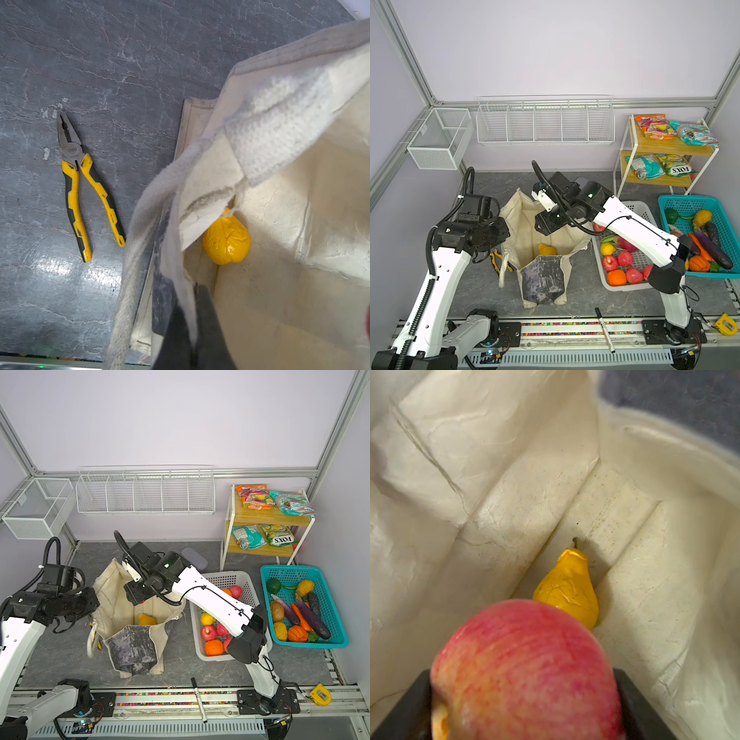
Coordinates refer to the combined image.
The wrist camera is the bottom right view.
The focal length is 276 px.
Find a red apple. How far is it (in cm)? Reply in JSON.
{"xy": [527, 666], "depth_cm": 7.5}
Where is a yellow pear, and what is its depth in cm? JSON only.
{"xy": [567, 591], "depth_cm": 27.1}
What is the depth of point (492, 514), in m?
0.267
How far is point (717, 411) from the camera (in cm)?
30.8
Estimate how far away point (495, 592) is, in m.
0.312
